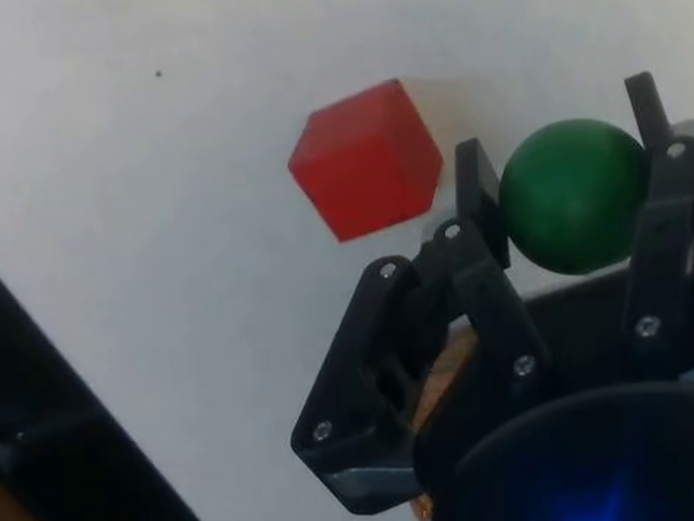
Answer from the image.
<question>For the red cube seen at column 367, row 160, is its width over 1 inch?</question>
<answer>yes</answer>
